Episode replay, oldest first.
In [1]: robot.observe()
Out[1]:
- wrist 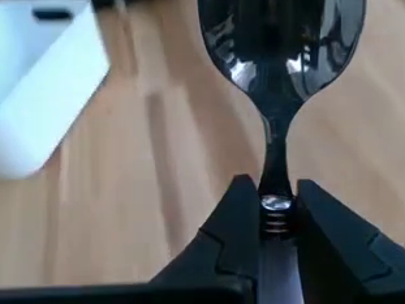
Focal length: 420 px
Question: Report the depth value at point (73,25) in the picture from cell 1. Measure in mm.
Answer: 425mm

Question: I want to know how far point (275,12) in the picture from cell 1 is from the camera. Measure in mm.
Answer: 98mm

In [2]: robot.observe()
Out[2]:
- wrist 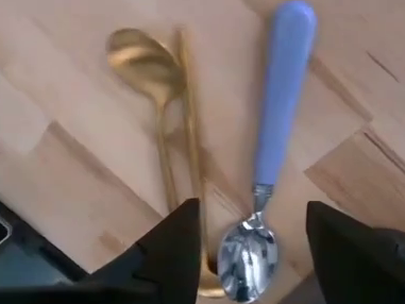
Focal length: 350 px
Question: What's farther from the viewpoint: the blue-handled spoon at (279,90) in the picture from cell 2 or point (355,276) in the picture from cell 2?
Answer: the blue-handled spoon at (279,90) in the picture from cell 2

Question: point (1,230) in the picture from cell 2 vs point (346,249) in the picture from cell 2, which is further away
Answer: point (1,230) in the picture from cell 2

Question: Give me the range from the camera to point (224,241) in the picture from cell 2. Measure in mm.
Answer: 203mm

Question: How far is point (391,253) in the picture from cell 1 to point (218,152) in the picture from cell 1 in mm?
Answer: 313mm

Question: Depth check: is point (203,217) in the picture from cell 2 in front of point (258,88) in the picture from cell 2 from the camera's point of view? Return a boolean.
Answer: false

